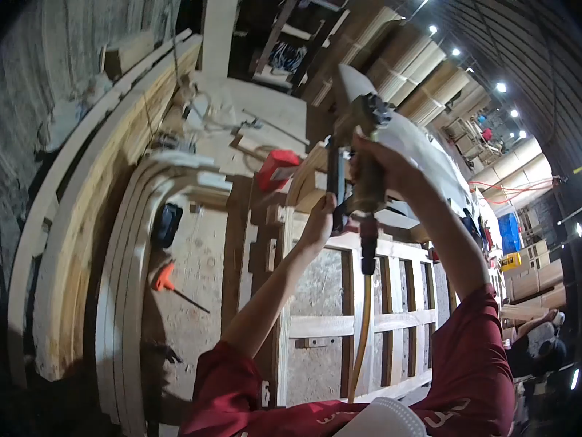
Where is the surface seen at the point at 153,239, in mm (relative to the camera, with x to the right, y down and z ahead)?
(-315, 46, 442)

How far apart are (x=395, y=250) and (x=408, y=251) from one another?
0.251ft

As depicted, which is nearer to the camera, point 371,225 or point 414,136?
point 371,225

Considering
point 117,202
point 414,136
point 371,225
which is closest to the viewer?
point 371,225

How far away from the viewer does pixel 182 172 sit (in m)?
0.49

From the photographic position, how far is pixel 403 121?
1235 millimetres

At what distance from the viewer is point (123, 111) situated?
33.1cm

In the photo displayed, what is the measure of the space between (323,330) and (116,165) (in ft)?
1.97

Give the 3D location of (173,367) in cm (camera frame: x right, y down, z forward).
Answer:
(-25.2, 31.6, 34.9)

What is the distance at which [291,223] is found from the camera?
54.8cm

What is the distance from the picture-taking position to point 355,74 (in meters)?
1.02

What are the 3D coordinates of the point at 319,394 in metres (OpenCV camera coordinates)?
(0.070, 0.422, 0.410)

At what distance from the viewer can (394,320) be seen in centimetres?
56.0

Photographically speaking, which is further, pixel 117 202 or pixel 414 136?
pixel 414 136

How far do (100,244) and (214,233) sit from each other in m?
0.29

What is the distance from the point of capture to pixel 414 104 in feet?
5.80

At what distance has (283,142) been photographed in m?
0.76

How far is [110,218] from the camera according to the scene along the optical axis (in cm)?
39.8

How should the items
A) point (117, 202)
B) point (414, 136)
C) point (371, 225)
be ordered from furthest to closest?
point (414, 136) → point (117, 202) → point (371, 225)

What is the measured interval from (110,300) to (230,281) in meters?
0.28

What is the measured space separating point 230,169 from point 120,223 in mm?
356

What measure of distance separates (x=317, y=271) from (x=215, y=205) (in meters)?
0.31
